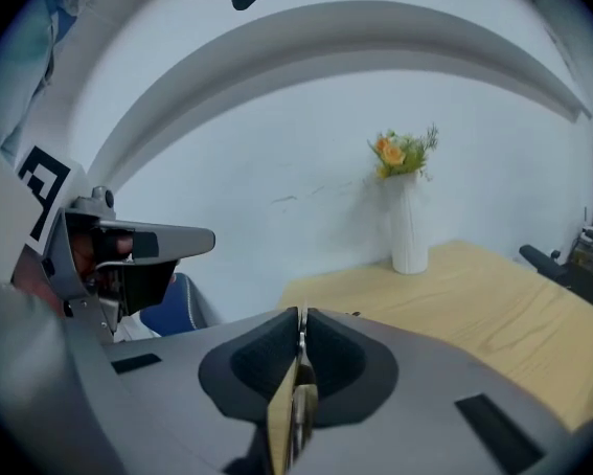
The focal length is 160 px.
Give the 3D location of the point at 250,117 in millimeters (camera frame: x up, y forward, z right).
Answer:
(392, 431, -155)

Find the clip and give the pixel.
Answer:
[297, 421]

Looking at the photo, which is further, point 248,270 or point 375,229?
point 248,270

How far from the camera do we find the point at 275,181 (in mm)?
465

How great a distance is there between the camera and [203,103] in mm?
441

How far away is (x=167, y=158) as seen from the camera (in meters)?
0.52

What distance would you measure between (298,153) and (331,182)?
5.19 inches

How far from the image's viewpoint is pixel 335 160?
420mm

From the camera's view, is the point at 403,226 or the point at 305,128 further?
the point at 305,128

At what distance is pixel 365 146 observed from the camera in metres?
0.40

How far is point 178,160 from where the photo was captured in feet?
1.68

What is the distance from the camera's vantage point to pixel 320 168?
43.3 cm

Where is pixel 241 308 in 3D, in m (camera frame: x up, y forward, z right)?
(-0.288, 0.602, -0.225)

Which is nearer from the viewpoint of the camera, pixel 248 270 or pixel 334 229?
pixel 334 229

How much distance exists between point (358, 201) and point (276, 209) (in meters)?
0.25

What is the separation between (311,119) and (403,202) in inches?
13.94

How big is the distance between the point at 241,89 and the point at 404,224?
26.43 inches

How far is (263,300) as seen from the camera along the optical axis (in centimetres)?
57.2
